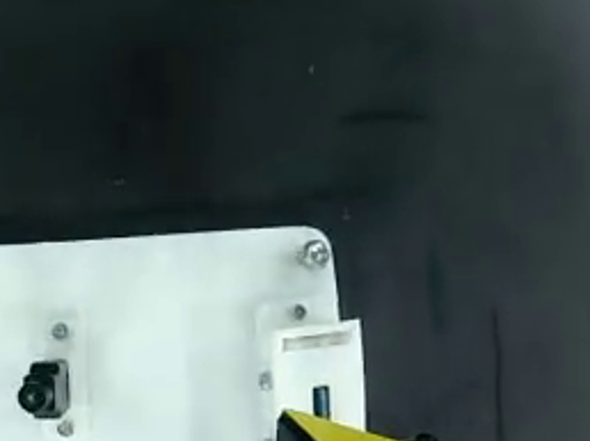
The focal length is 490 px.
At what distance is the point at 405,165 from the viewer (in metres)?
0.196

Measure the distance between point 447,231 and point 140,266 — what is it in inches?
4.83

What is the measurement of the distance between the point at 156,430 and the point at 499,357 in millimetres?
143

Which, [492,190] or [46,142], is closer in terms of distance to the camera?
[46,142]

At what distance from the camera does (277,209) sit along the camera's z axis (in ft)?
0.570

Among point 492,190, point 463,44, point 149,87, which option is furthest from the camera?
point 463,44

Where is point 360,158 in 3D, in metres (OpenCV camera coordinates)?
(0.026, -0.024, 0.190)

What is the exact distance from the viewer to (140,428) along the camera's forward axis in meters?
0.135

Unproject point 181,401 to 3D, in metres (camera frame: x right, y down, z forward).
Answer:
(-0.033, 0.057, 0.142)

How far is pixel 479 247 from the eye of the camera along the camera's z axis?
7.81 inches

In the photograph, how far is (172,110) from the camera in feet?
0.562

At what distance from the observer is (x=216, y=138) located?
0.173 m

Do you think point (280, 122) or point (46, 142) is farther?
point (280, 122)

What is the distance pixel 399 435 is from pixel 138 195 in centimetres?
13.0

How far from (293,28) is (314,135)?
0.168ft

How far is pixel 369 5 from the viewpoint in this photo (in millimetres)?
217

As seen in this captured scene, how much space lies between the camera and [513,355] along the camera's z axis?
19.2 centimetres
